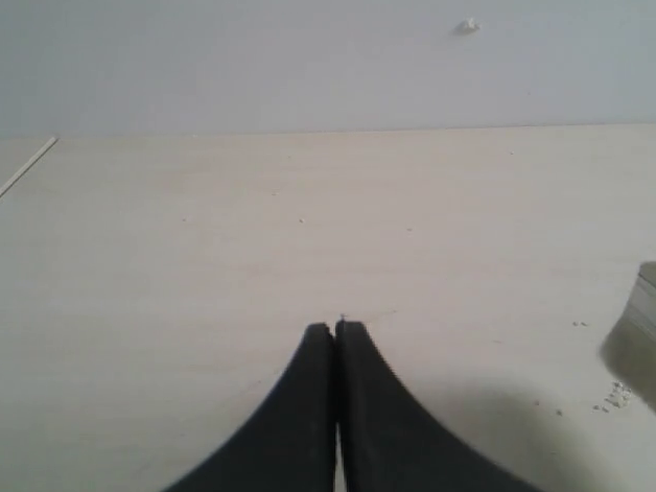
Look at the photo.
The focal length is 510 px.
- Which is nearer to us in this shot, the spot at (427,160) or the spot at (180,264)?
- the spot at (180,264)
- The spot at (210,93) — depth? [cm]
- ~65.0 centimeters
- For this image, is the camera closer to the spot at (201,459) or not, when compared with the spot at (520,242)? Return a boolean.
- true
